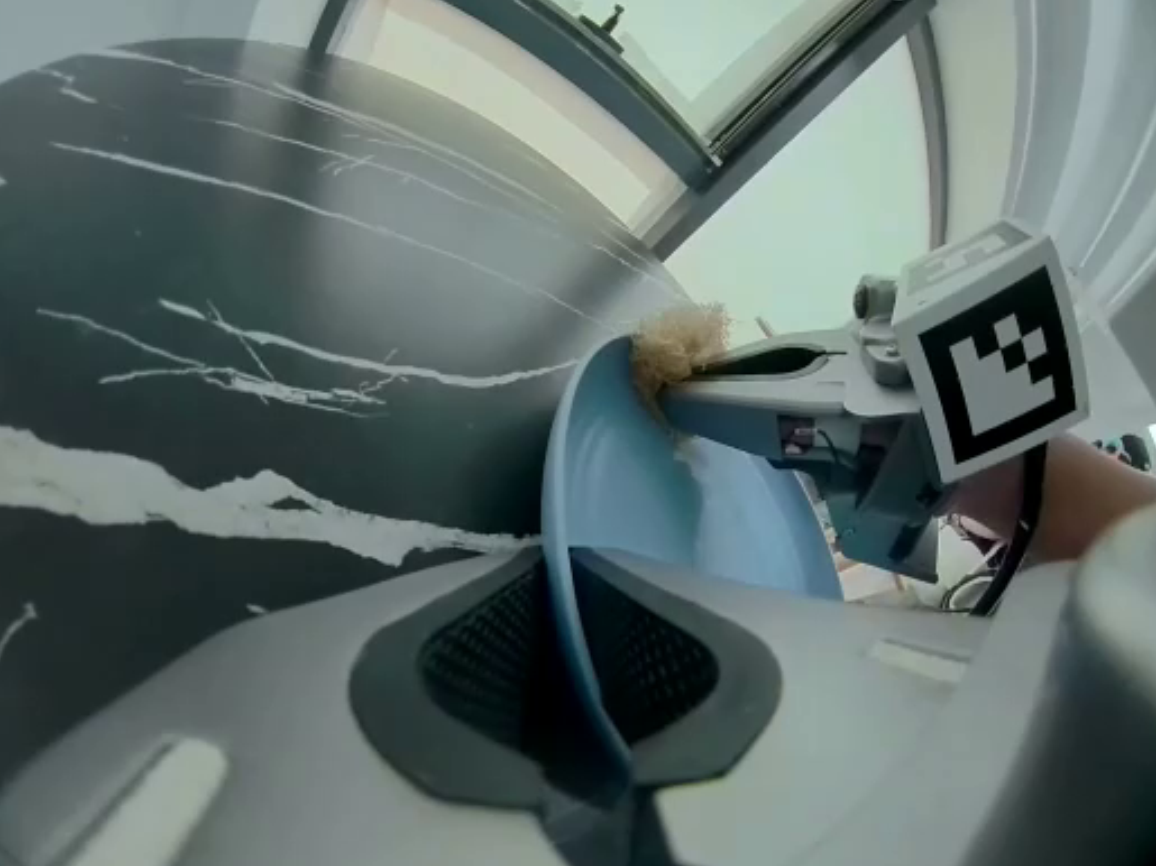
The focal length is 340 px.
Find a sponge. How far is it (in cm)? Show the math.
Position in the image: (685, 339)
Edges: (651, 320), (695, 368)
Size in the image = sqrt((695 - 651)**2 + (368 - 320)**2) = 65 px
Physical size ~ 3.8 cm
Distance from the camera = focal length * physical size / size in the image = 340 * 3.8 / 65 = 19.9 cm
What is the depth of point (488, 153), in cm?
33.3
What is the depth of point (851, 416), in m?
0.112
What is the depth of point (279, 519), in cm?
7.2
